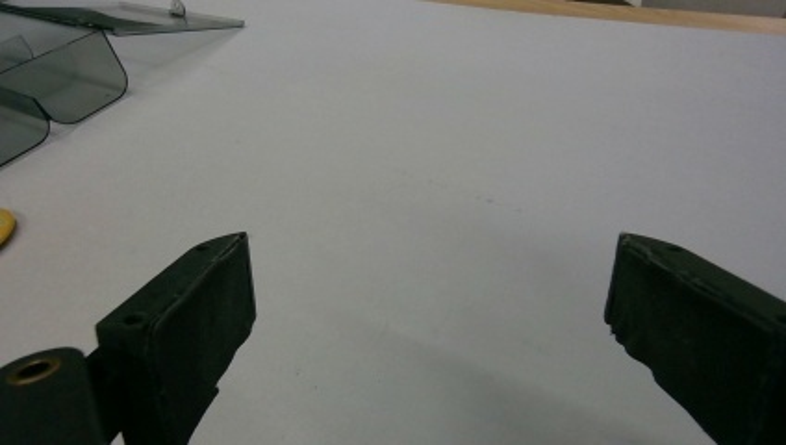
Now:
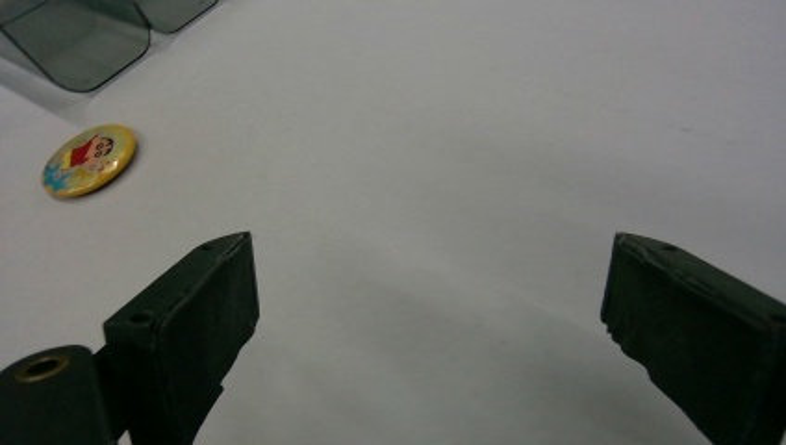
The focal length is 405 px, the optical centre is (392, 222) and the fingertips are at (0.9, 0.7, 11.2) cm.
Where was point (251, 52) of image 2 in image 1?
[145, 140]
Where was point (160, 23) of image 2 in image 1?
[60, 115]
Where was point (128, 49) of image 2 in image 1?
[26, 138]
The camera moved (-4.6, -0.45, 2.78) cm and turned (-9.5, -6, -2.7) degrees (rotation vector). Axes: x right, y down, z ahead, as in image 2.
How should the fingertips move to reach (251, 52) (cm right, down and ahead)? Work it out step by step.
Match in image 1: (145, 140)
Lens distortion: small
With the camera's turn undone = (145, 140) rotated by (9.5, 6, 2.7) degrees = (195, 63)
Disparity in x = 195 - 251 = -56 px
Pixels from centre = 195 - 392 = -197 px
Depth = (focal length × move right - pixels from centre × move ahead) / disparity = (405 × (-4.6) - (-197) × 2.78) / (-56) = (-1863 - (-547.66)) / (-56) = -1315.34 / (-56) = 23.5 cm
Right of the camera = (x - centre x) × depth / focal length = (251 - 392) × 23.5 / 405 = -8.2 cm
Down from the camera = (y - centre y) × depth / focal length = (52 - 222) × 23.5 / 405 = -9.9 cm
From the fingertips = (right, down, depth) - fingertips = (-8.2, -9.9, 23.5) - (0.9, 0.7, 11.2) = (-9.1, -10.6, 12.3) cm
Between the fingers? no
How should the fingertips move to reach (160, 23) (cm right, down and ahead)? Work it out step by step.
Match in image 1: (60, 115)
Lens distortion: small
With the camera's turn undone = (60, 115) rotated by (9.5, 6, 2.7) degrees = (115, 36)
Disparity in x = 115 - 160 = -45 px
Pixels from centre = 115 - 392 = -277 px
Depth = (focal length × move right - pixels from centre × move ahead) / disparity = (405 × (-4.6) - (-277) × 2.78) / (-45) = (-1863 - (-770.06)) / (-45) = -1092.94 / (-45) = 24.3 cm
Right of the camera ≈ -14.1 cm
Down from the camera ≈ -12.0 cm
From the fingertips = (right, down, depth) - fingertips = (-14.1, -12.0, 24.3) - (0.9, 0.7, 11.2) = (-15.0, -12.7, 13.1) cm
Between the fingers? no
